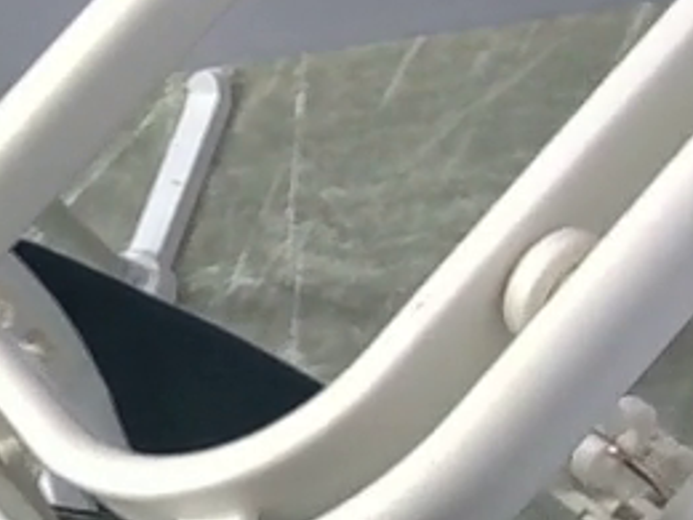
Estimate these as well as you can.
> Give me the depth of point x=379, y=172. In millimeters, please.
741
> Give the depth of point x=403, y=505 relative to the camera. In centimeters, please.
8.5
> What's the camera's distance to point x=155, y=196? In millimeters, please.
788
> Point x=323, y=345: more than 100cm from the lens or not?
no
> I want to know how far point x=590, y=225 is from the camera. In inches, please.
3.9
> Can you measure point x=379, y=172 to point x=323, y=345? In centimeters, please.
13.1
